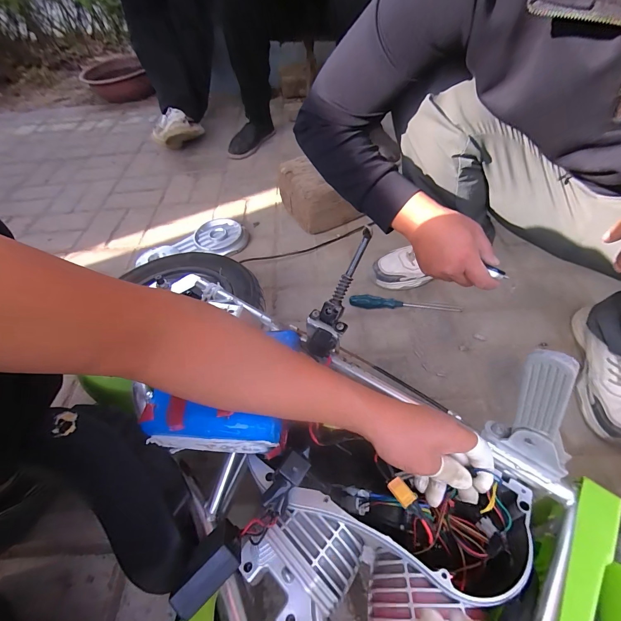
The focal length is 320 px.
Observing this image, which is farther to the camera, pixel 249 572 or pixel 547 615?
pixel 249 572

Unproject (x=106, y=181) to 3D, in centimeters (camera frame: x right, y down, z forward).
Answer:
(-74.6, -47.1, 115.3)

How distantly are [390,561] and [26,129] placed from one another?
2.137 meters

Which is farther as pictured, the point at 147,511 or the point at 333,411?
the point at 147,511

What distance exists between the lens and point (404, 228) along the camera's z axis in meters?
0.455

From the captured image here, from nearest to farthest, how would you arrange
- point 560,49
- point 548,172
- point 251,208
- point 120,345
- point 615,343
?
point 120,345
point 560,49
point 548,172
point 615,343
point 251,208

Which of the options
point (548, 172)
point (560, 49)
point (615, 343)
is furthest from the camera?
point (615, 343)

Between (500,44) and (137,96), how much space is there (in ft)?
6.058

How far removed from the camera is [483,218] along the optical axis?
0.601 m

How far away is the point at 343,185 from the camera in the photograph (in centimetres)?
47.7

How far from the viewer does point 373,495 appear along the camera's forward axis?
13.66 inches

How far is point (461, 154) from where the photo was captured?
0.438 m

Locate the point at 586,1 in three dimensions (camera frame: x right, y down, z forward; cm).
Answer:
(20.5, -22.9, 23.4)

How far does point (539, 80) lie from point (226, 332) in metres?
0.400

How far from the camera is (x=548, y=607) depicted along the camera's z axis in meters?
0.255

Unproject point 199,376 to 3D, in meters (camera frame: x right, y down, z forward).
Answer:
(-0.095, 0.057, 0.271)

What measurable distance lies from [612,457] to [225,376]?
2.035 feet

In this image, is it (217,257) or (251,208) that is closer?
(217,257)

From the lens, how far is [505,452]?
325 mm

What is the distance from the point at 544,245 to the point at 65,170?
157.3cm

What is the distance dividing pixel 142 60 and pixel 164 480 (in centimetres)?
149.7

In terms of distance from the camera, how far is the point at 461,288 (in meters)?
0.702

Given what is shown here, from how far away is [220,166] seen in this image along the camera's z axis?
1.103 m
